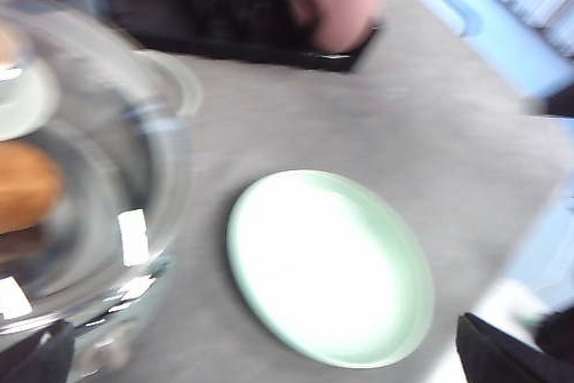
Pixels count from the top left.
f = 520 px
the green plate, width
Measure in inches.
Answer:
8.5
